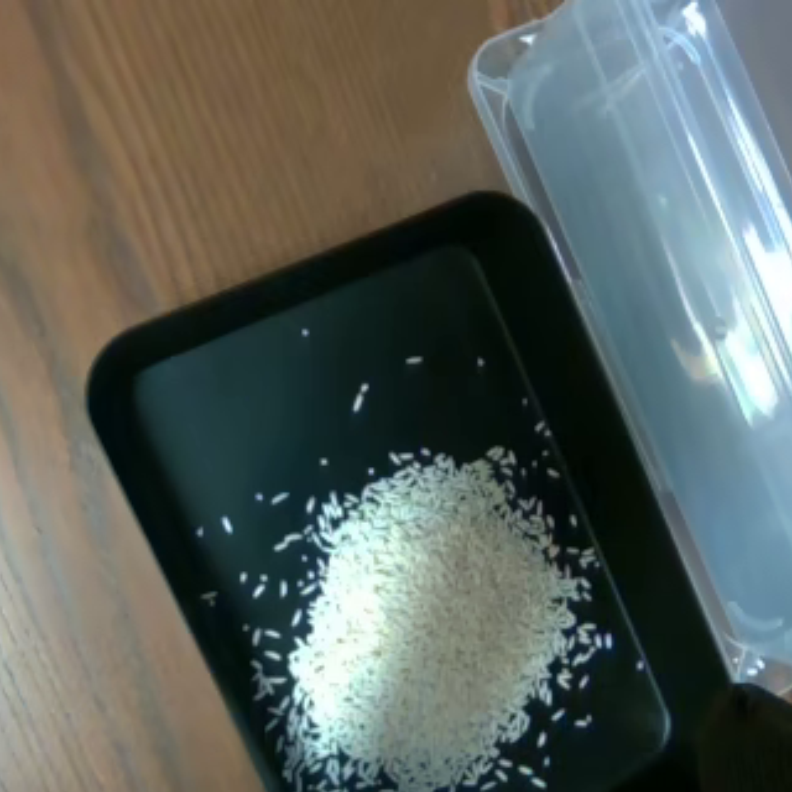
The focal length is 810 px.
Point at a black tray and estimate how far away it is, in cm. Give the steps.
Position in the image: (157, 394)
Edge pixels: (215, 676), (650, 492)
Apparent size = sqrt((650 - 215)^2 + (676 - 492)^2) = 472 px
True size ≈ 19.0 cm
Distance = focal length * true size / apparent size = 810 * 19.0 / 472 = 32.6 cm
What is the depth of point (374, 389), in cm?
32.8
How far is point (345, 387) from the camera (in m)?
0.324
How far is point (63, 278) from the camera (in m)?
0.297
